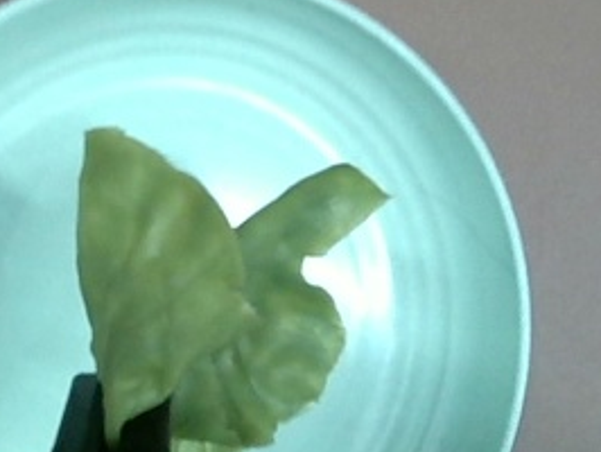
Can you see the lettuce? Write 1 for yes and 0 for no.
1

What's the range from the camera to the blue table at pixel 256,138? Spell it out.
not found

